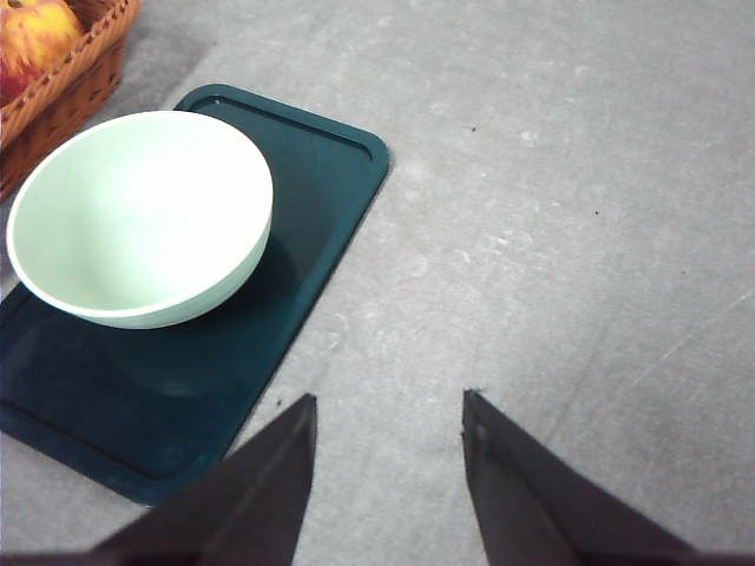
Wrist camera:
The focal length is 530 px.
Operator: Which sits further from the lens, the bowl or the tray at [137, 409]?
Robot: The bowl.
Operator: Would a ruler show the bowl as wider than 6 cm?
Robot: Yes.
